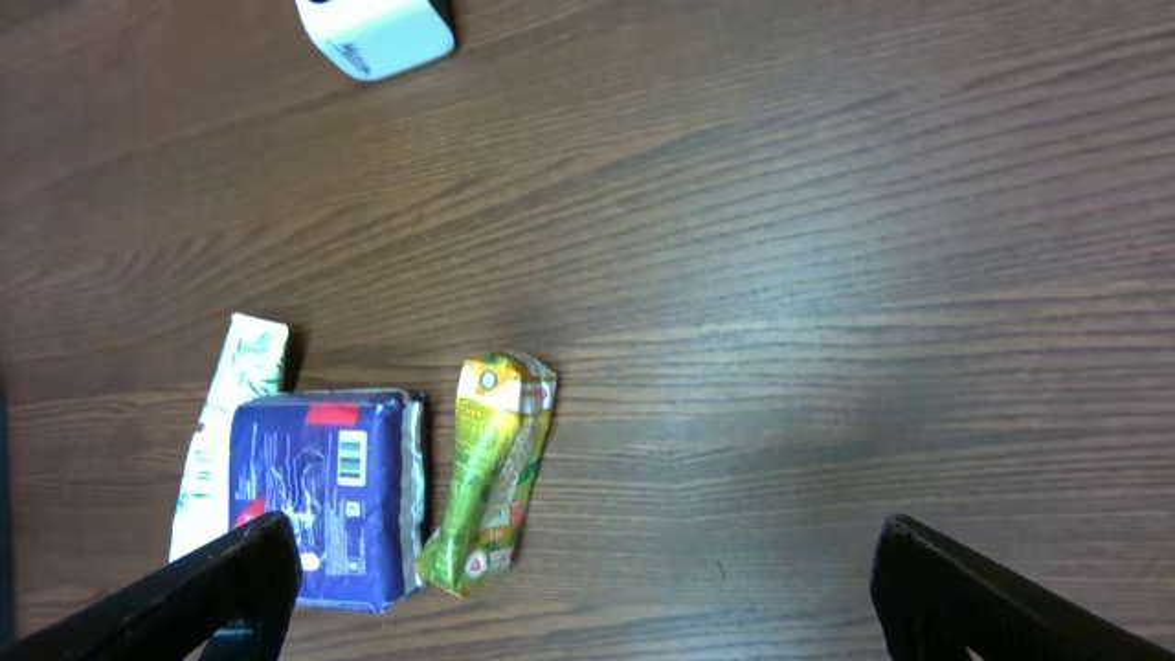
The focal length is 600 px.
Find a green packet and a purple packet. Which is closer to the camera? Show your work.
Green packet: pixel (507, 382), depth ~ 33.6 cm
Purple packet: pixel (324, 456), depth ~ 37.0 cm
Comparison: 33.6 < 37.0
Closer: green packet
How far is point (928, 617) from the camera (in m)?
0.080
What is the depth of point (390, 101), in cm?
44.2
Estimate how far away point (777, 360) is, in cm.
34.5
